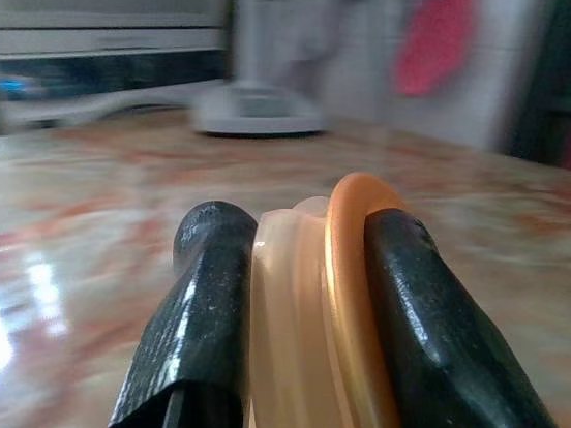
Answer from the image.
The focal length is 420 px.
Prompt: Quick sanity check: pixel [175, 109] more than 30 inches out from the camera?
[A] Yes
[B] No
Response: [A]

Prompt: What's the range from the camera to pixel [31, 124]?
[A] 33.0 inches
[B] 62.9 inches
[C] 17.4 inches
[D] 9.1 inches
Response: [A]

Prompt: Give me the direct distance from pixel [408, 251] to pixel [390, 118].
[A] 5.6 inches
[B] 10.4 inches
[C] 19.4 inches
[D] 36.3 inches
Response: [D]

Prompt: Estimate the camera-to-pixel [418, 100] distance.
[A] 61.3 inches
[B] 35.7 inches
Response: [B]

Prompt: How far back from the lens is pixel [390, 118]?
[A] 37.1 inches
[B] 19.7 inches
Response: [A]

